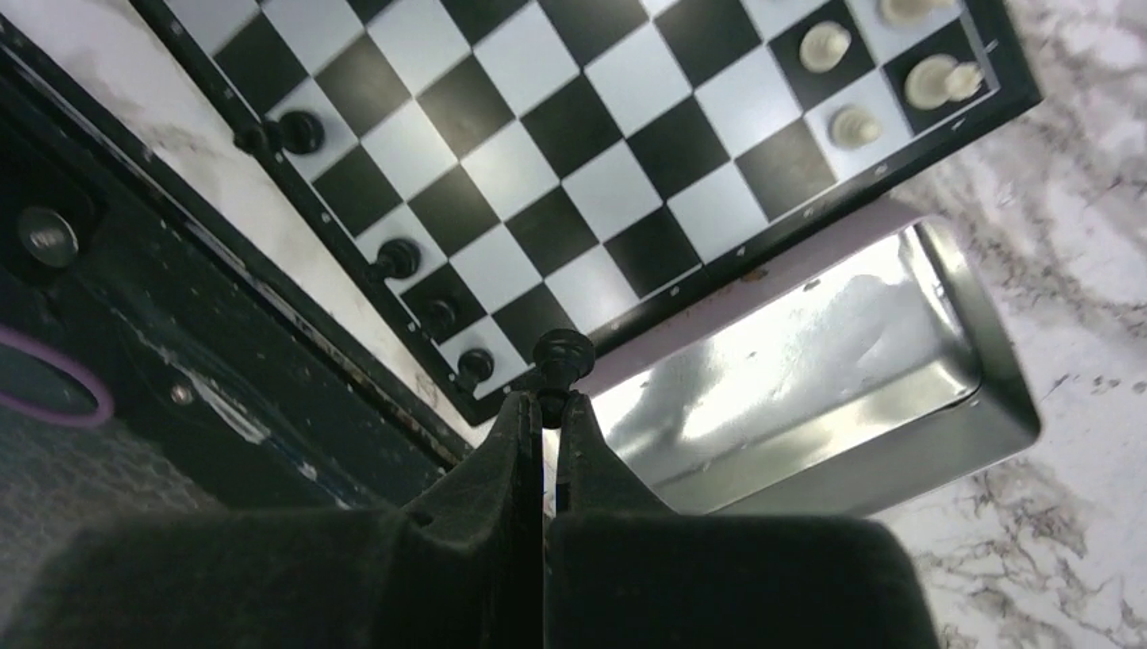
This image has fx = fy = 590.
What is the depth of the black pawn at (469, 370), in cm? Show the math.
True size ≈ 2.2 cm
Opposite edges: (456, 382), (489, 354)
Size in pixels = √((489 - 456)² + (382 - 354)²) = 43 px
Distance from the camera = focal length · true size / size in pixels = 590 · 2.2 / 43 = 30.2 cm
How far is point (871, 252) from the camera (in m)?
0.26
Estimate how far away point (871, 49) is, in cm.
22.0
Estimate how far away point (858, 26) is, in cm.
21.8
